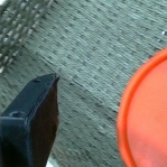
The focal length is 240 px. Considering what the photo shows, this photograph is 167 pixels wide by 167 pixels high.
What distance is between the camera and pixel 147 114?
0.223 m

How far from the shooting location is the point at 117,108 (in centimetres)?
26.1

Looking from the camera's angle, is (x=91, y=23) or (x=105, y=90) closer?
(x=105, y=90)

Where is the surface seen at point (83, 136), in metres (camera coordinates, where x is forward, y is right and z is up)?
(0.273, 0.001, -0.058)

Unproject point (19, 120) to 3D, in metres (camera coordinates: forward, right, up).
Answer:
(0.070, -0.018, -0.010)

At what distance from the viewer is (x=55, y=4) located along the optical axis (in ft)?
1.193

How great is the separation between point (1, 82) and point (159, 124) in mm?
215

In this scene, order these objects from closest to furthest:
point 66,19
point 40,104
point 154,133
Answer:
point 40,104
point 154,133
point 66,19

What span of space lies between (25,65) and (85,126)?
14.0 centimetres

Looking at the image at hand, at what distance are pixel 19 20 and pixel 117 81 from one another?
17.0 cm

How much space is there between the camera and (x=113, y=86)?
0.271 metres

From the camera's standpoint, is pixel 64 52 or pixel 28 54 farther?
pixel 28 54

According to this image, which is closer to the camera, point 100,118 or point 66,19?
point 100,118

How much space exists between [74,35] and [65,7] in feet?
0.177

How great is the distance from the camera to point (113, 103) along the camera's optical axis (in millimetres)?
265

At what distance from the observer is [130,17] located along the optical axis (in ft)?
0.939

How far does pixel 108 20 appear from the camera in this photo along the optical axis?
0.303 m

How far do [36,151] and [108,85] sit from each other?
8.07 inches

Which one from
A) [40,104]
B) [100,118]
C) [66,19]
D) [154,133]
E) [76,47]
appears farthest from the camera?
[66,19]

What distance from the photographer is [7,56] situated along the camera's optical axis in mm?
365

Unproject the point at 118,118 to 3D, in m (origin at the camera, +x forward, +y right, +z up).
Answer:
(0.235, 0.034, -0.033)

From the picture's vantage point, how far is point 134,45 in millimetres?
272

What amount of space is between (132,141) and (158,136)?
0.024 metres
